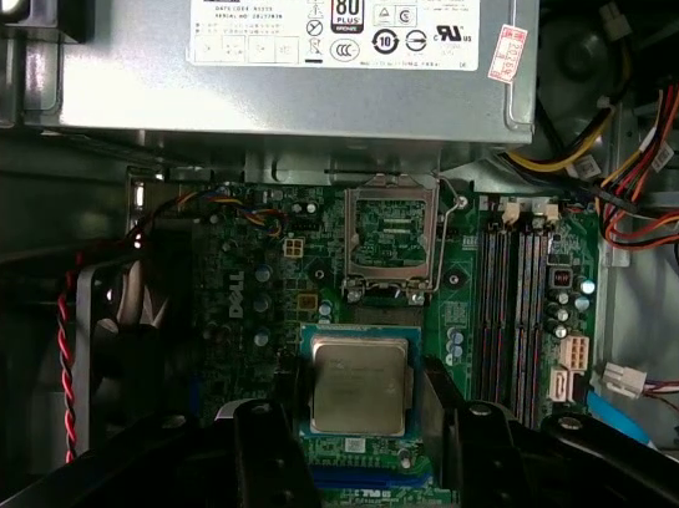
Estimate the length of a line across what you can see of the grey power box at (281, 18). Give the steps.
True size ≈ 11.9 cm
Edges: (97, 11), (536, 29)
Size in pixels = √((536 − 97)² + (29 − 11)²) = 439 px
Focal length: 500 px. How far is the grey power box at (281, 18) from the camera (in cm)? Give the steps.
Distance from the camera = focal length × true size ÷ size in pixels = 500 × 11.9 ÷ 439 = 13.6 cm
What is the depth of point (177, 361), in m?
0.224
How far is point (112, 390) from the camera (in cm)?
16.3
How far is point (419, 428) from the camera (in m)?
0.160
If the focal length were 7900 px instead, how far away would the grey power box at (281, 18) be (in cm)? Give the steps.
Distance from the camera = focal length × true size ÷ size in pixels = 7900 × 11.9 ÷ 439 = 214.1 cm
